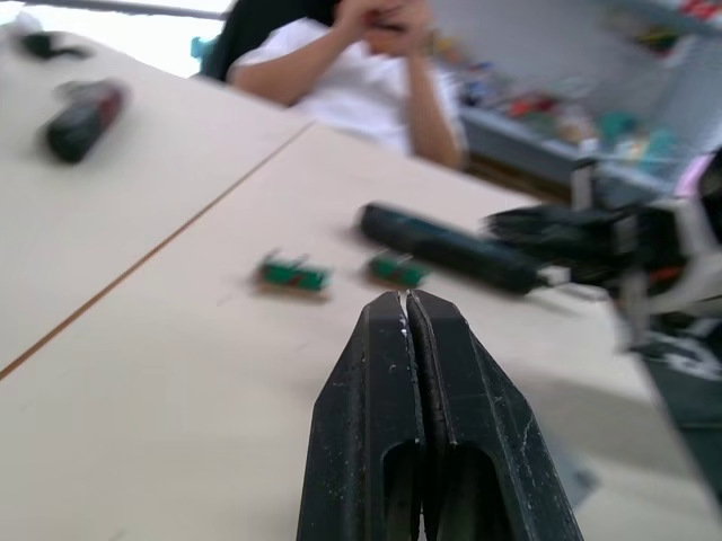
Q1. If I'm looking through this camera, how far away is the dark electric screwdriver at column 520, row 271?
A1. 39 centimeters.

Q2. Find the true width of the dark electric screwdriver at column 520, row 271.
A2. 3 centimeters.

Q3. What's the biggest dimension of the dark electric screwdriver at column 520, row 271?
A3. 19 centimeters.

